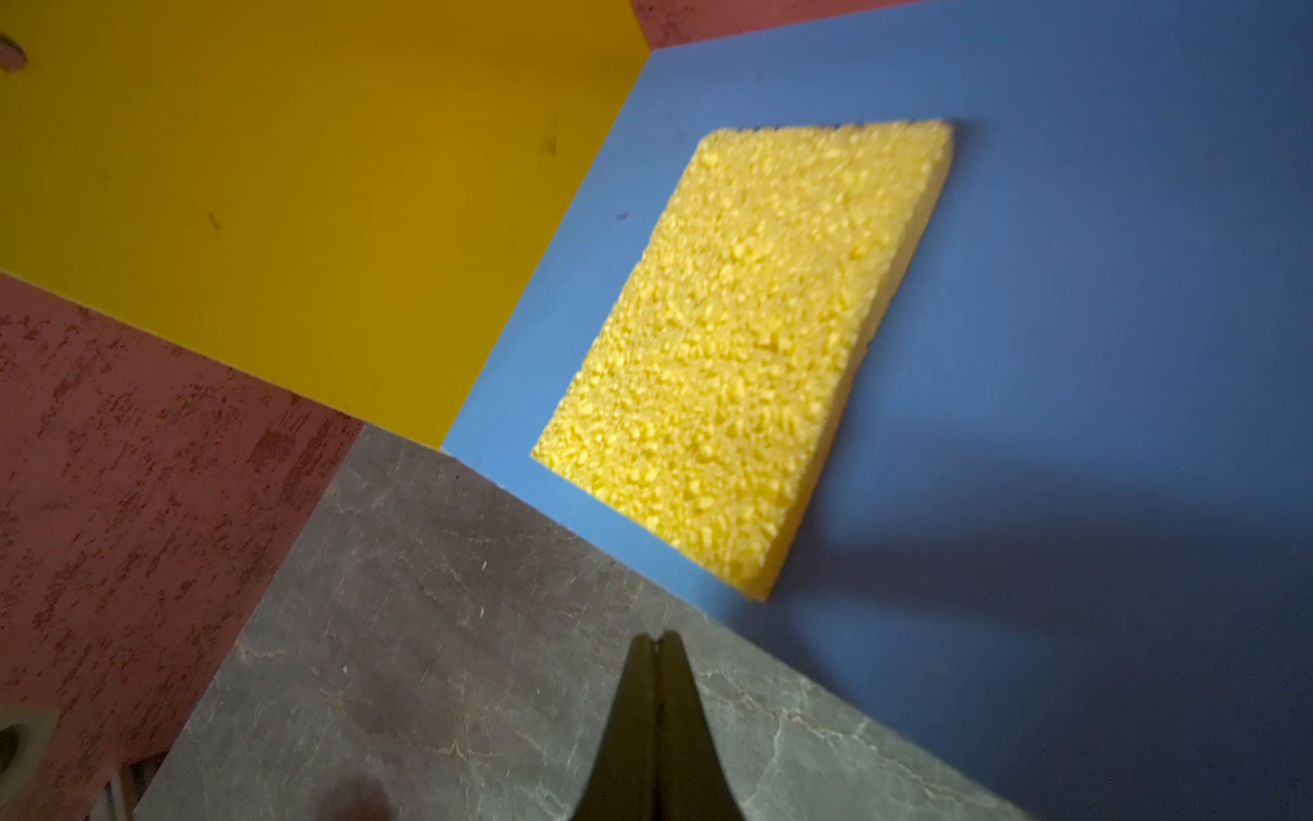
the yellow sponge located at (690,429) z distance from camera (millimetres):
121
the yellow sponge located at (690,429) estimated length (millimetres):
120
